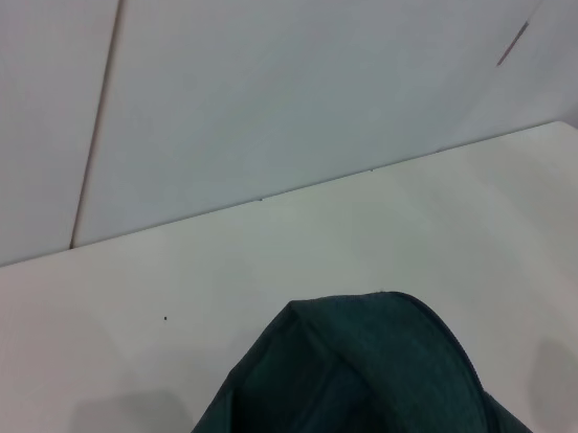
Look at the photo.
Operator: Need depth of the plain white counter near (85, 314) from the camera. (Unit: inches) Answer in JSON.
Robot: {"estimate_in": 14.6}
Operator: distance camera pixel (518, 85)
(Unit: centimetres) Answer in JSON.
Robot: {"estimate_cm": 63.1}
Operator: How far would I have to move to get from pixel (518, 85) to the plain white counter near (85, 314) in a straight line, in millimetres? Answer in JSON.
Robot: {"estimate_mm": 468}
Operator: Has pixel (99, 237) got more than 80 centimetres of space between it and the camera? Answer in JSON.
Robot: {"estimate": false}
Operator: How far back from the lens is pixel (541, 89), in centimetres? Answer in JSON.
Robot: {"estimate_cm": 67.6}
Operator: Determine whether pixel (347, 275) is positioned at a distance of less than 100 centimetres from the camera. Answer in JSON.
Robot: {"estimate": true}
